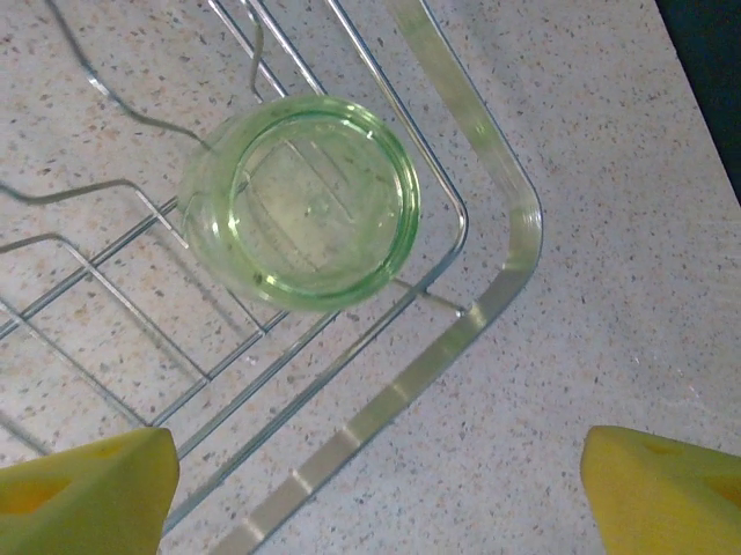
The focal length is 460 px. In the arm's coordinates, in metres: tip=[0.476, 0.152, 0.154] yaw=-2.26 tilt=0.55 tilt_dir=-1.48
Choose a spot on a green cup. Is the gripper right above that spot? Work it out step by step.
Green cup: pixel (303, 205)
Where the gripper would land: (264, 334)
Gap right in the picture ≈ -0.006 m (measured in the arm's xy plane; from this camera angle, the point appears right of the landing spot)
Gap up in the picture ≈ 0.053 m
Picture right, in the arm's axes = (cos(yaw), sin(yaw)) = (cos(-2.26), sin(-2.26)) = (-0.636, -0.772)
Picture up, in the arm's axes = (-sin(yaw), cos(yaw)) = (0.772, -0.636)
Move = gap right · picture right + gap up · picture up = -0.006 · (-0.636, -0.772) + 0.053 · (0.772, -0.636) = (0.045, -0.029) m
Target = tip + move = (0.476, 0.152) + (0.045, -0.029) = (0.521, 0.123) m
Distance to move = √(0.045² + (-0.029)²) = 0.054 m
Lined up (within 0.02 m)? 0.054 ≥ 0.02, so no
